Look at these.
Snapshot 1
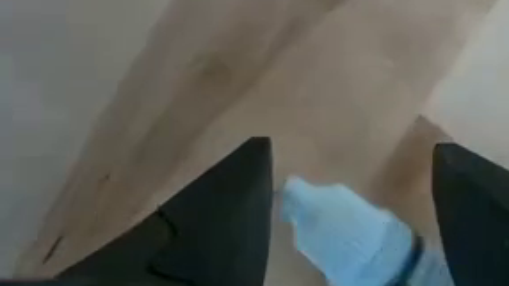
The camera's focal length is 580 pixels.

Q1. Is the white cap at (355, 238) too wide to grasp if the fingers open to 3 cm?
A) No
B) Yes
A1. A

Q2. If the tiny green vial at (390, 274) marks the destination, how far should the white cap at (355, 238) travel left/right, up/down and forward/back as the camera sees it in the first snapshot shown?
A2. 0.6 cm right, 0.6 cm down and 0.1 cm back

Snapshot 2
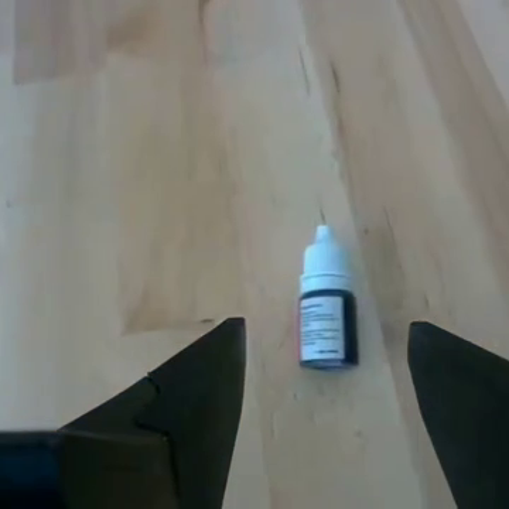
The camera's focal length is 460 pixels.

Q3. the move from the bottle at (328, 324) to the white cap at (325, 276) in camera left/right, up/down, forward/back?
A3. 0.0 cm left, 1.5 cm up and 0.7 cm forward

